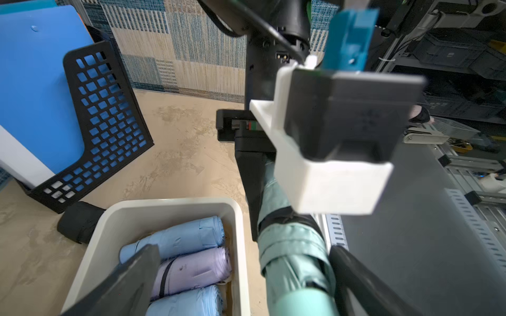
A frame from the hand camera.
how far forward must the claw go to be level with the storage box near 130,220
Around 150 millimeters to go.
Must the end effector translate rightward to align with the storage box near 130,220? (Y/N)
N
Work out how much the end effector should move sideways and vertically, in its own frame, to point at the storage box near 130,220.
Shift 185 millimeters left and 133 millimeters down.
